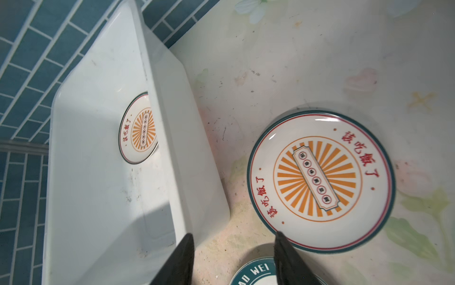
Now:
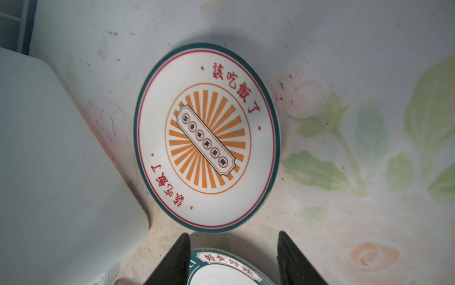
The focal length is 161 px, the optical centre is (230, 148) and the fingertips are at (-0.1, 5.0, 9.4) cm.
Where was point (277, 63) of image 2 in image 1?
[398, 150]
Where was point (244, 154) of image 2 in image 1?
[349, 201]
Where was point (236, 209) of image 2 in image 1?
[326, 240]
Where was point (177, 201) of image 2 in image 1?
[271, 213]
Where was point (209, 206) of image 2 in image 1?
[300, 227]
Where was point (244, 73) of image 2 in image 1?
[375, 148]
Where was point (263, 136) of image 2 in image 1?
[374, 195]
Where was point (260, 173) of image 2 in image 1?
[363, 221]
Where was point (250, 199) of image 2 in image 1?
[344, 237]
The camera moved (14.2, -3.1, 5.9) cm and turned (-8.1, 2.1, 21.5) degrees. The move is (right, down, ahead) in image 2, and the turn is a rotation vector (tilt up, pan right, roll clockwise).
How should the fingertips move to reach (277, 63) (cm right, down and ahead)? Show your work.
In image 1: (398, 150)
Lens distortion: small
Without the rotation = (398, 150) rotated by (8.1, -2.1, -21.5) degrees = (377, 67)
Shift in x = 377 - 277 = 100 px
Pixels from centre = 377 - 230 = 147 px
Depth = (focal length * move right - pixels from centre * move ahead) / shift = (161 * 14.2 - 147 * 5.9) / 100 = (2286.2 - 867.3) / 100 = 1418.9 / 100 = 14.2 cm
Right of the camera ~ 4.2 cm
Down from the camera ~ -7.0 cm
Offset = (right, down, depth) - fingertips = (4.2, -7.0, 14.2) - (-0.1, 5.0, 9.4) = (4.3, -12.0, 4.8) cm
Is that point where the fingertips would close? no
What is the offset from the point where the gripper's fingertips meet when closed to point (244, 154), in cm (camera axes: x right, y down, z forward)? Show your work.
In image 1: (349, 201)
Lens distortion: small
Without the rotation = (349, 201) rotated by (8.1, -2.1, -21.5) degrees = (345, 133)
Shift in x = 345 - 244 = 101 px
Pixels from centre = 345 - 230 = 115 px
Depth = (focal length * move right - pixels from centre * move ahead) / shift = (161 * 14.2 - 115 * 5.9) / 101 = (2286.2 - 678.5) / 101 = 1607.7 / 101 = 15.9 cm
Right of the camera = (x - centre x) * depth / focal length = (244 - 230) * 15.9 / 161 = 1.4 cm
Down from the camera = (y - centre y) * depth / focal length = (154 - 148) * 15.9 / 161 = 0.6 cm
Offset = (right, down, depth) - fingertips = (1.4, 0.6, 15.9) - (-0.1, 5.0, 9.4) = (1.5, -4.4, 6.5) cm
Is that point where the fingertips would close? no
